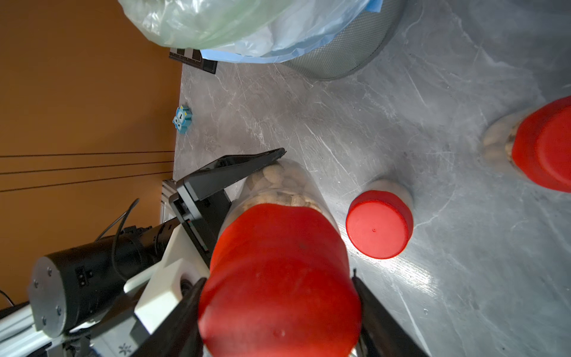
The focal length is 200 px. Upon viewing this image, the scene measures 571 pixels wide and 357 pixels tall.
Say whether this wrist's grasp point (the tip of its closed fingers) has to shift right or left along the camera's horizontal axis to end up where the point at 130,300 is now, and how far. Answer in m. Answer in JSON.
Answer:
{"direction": "left", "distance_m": 0.082}

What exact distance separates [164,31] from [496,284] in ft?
1.517

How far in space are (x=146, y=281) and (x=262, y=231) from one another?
0.298 feet

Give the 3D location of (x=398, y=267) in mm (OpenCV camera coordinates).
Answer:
(199, 146, 333)

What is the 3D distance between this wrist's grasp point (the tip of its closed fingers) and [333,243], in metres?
0.033

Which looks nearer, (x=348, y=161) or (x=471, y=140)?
(x=471, y=140)

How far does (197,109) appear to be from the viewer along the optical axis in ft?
1.896

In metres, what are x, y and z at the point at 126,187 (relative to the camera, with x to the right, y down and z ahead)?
(-0.467, 0.039, 0.610)

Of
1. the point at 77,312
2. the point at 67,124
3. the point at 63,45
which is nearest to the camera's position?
the point at 77,312

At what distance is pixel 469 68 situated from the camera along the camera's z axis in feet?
0.861

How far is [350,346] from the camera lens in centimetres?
7.1

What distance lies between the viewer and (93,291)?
15.5 cm

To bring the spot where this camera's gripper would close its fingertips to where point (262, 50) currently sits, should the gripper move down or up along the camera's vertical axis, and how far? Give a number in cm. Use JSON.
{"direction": "up", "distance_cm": 16.3}

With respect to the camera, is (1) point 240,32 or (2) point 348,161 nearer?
(1) point 240,32

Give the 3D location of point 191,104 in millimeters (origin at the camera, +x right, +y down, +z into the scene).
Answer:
(-258, -190, 589)

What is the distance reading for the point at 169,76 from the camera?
0.597m

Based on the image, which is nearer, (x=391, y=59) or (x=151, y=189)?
(x=391, y=59)

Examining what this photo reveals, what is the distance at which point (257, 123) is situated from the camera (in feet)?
1.522

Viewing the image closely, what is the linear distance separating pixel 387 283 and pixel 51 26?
0.805 m

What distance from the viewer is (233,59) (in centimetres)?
22.1

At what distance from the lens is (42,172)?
1.520 ft

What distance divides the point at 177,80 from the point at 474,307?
2.667 ft

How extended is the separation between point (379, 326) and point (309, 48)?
0.211 m

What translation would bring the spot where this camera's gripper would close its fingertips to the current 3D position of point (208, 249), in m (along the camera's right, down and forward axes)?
(-0.061, 0.009, 0.075)

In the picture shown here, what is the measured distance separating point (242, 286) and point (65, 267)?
6.66 inches

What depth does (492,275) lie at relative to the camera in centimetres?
27.1

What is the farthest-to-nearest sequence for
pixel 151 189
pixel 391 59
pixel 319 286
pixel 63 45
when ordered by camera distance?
pixel 151 189 → pixel 63 45 → pixel 391 59 → pixel 319 286
